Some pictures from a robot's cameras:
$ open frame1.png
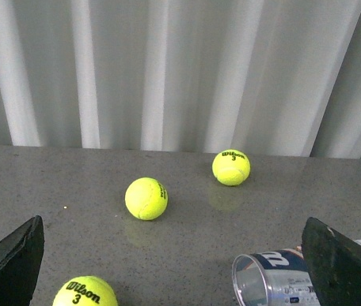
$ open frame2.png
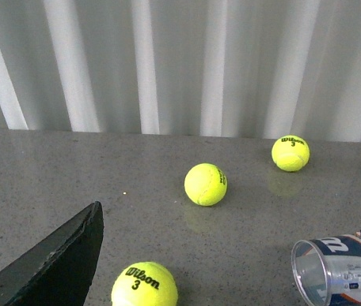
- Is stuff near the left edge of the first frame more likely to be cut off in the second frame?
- No
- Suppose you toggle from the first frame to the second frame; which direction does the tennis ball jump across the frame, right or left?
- Right
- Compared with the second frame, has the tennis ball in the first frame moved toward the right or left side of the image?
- Left
